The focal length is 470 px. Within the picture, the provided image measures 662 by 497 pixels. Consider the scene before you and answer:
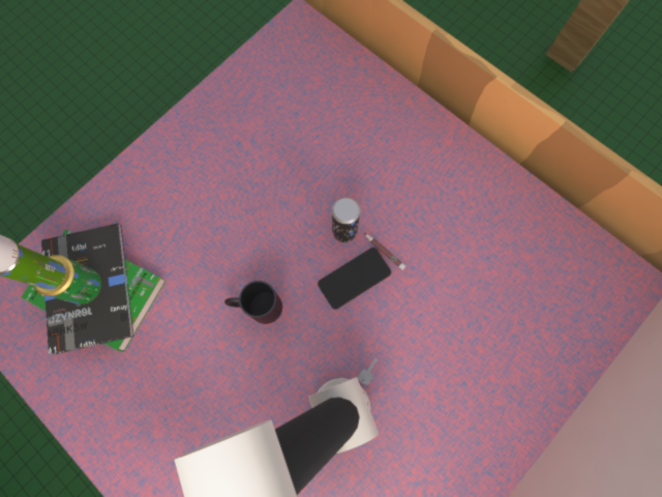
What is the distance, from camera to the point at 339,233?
3.029 feet

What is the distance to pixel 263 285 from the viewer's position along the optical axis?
879 millimetres

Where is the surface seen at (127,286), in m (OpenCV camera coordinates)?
(-0.411, 0.076, 0.930)

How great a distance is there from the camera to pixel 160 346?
92.9 centimetres

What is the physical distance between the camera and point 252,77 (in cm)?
109.2

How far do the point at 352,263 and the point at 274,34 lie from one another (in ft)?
1.961

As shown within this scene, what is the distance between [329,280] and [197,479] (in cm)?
62.9

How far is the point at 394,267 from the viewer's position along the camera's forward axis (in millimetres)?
968

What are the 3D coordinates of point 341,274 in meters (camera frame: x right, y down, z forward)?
(0.022, 0.054, 0.956)

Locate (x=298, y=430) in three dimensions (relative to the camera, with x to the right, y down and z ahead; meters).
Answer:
(-0.033, 0.186, 0.475)

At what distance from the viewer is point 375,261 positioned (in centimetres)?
96.3

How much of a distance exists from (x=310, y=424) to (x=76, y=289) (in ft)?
1.833

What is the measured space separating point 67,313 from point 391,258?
0.654 meters

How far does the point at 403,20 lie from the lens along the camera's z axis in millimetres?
995

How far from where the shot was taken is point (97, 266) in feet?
3.040

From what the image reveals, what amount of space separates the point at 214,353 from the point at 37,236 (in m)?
0.472

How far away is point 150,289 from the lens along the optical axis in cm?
92.9

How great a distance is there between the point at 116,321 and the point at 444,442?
26.33 inches
